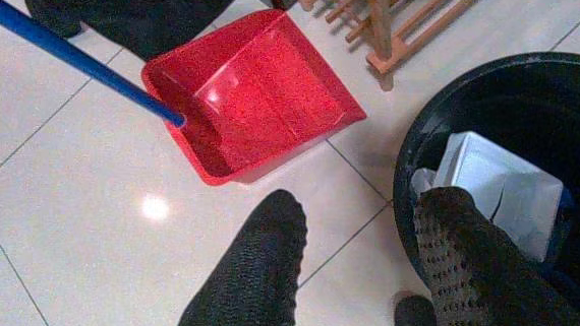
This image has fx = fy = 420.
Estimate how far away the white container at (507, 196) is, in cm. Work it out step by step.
Actual size: about 15.3 cm
Opposite edges: (443, 159), (554, 224)
Apparent size = sqrt((554 - 443)^2 + (224 - 159)^2) = 129 px
Depth = focal length * actual size / apparent size = 420 * 15.3 / 129 = 49.8 cm
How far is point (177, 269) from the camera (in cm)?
67.9
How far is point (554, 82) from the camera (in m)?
0.418
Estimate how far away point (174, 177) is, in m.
0.712
